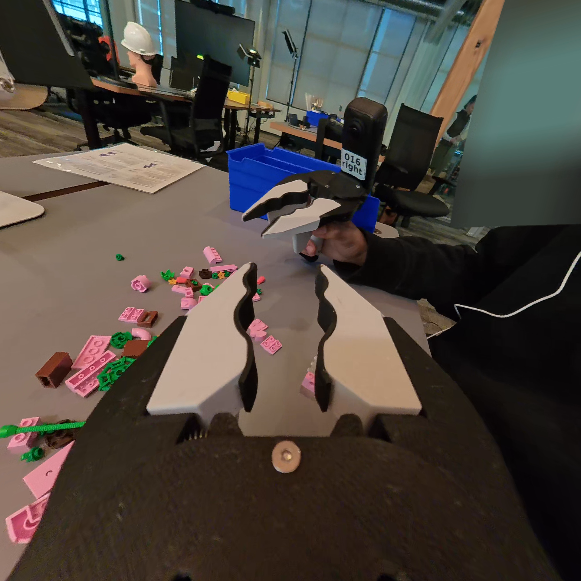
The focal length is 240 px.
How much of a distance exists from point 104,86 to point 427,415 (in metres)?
2.482

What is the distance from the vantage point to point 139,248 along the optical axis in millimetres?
323

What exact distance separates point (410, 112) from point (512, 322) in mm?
2268

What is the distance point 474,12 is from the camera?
11.861 feet

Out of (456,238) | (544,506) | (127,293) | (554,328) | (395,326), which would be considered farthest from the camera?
(456,238)

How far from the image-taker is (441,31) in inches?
163.79

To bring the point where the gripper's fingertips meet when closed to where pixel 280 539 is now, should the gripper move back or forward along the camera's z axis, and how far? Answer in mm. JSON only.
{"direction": "back", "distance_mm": 113}

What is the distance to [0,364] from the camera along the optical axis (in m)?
0.177

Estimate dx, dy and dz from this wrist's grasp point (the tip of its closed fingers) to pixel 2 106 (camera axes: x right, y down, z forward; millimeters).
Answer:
(-311, -184, 110)

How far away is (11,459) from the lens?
0.140 meters

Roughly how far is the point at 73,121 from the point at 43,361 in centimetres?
473.7

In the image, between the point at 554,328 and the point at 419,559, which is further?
the point at 554,328

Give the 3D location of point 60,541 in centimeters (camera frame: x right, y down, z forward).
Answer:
(-4.0, 4.4, 4.3)

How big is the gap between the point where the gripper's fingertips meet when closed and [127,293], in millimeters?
203

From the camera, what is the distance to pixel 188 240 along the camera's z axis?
1.206 ft

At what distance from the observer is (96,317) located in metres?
0.226

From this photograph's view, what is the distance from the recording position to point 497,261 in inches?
13.24

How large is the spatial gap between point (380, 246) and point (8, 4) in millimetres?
522

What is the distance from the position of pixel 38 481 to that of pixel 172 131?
2443 mm

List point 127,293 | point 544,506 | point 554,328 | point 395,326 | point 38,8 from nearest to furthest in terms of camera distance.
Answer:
point 395,326, point 544,506, point 554,328, point 127,293, point 38,8

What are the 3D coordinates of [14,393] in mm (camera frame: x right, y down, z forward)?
(-187, 70, 166)

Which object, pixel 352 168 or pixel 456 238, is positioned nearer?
pixel 352 168

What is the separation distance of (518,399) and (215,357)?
0.262 m

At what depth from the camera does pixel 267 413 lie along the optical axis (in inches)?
7.68

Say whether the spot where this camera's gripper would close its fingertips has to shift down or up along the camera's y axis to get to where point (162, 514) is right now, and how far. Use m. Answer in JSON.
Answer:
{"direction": "down", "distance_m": 0.053}

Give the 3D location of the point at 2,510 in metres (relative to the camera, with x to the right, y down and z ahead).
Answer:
(-0.148, 0.113, 0.125)

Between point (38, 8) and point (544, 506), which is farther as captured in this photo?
point (38, 8)
